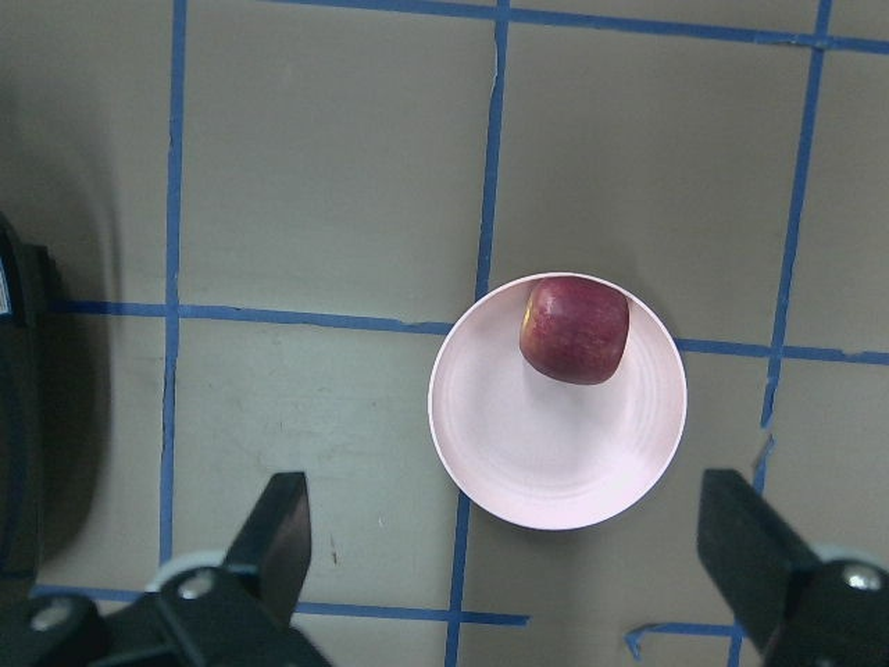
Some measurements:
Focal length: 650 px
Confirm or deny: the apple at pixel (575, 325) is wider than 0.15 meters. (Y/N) N
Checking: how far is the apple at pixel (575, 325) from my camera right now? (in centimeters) 43.5 centimeters or so.
